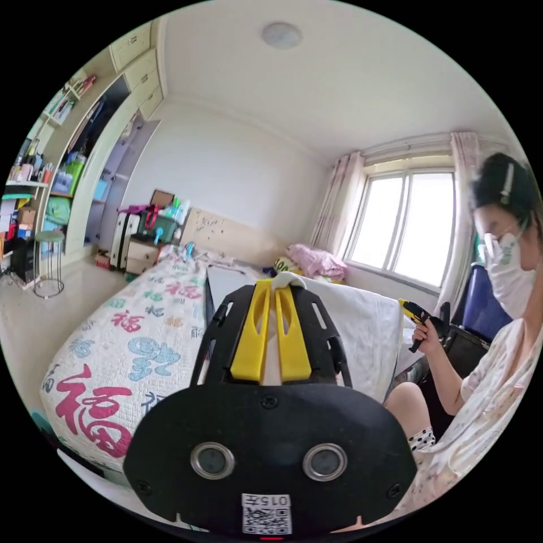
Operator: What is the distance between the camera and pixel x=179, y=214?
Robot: Close to 2.94 m.
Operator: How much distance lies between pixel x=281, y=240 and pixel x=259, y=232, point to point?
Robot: They're about 0.64 m apart.
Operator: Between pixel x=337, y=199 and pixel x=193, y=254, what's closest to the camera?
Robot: Should be pixel x=193, y=254.
